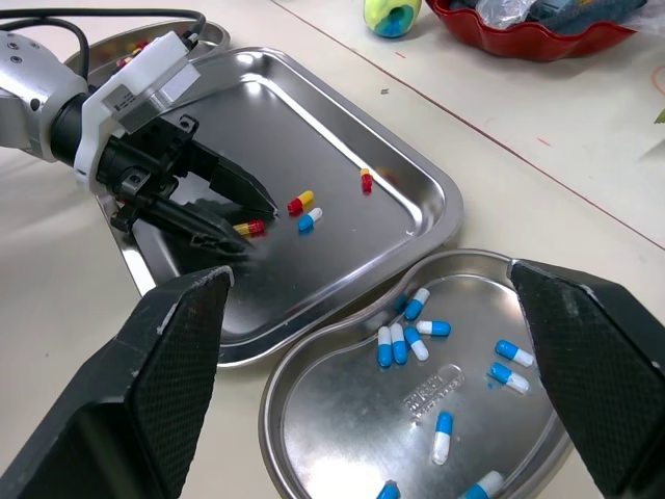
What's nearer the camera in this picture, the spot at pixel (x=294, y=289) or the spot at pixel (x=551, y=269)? the spot at pixel (x=551, y=269)
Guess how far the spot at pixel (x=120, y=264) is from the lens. 0.270 meters
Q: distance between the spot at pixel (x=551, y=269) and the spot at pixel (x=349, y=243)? 0.196 meters
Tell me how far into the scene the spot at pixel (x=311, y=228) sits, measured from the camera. 0.288 meters
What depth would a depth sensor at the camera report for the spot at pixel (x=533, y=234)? 0.269 meters
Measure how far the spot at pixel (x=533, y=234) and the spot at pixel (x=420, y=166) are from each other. 0.088 meters
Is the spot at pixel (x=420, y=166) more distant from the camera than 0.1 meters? yep
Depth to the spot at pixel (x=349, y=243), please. 0.278 meters
